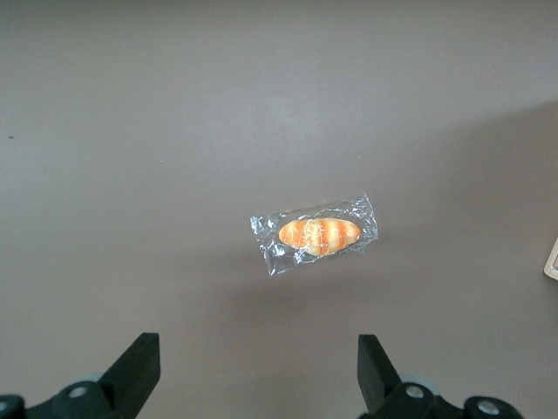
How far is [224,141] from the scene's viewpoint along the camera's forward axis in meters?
0.547

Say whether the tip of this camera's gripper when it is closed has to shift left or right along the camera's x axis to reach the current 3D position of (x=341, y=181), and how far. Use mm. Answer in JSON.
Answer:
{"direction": "right", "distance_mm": 110}

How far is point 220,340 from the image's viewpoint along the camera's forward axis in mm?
588

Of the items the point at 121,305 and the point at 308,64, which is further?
the point at 121,305

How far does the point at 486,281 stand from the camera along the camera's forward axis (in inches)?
22.34

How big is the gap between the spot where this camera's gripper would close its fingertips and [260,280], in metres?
0.416

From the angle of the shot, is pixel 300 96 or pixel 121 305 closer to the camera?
pixel 300 96

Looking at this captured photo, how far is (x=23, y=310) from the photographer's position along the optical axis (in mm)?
588

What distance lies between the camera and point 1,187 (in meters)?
0.558

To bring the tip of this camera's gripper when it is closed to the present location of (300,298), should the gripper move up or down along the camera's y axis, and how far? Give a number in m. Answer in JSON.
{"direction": "down", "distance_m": 0.092}

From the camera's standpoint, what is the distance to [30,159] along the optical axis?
0.552 metres

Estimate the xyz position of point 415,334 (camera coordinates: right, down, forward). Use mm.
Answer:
(231, 207, 579)

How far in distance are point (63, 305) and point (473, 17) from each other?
0.823 metres

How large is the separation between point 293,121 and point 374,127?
0.132 metres

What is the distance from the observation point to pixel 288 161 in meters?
0.553

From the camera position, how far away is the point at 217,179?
555 millimetres

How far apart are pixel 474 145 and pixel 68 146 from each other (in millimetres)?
662

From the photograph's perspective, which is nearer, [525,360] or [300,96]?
[300,96]

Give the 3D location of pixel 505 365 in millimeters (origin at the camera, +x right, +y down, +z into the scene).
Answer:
(388, 262, 583)

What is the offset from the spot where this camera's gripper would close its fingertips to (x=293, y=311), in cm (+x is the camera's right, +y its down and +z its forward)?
(3.3, 11.4, 41.6)

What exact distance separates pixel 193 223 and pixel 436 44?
18.97 inches

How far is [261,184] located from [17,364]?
538mm

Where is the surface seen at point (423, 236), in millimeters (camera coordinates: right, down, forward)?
(236, 38, 560)

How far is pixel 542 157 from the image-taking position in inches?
21.55

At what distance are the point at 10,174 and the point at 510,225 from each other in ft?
2.729
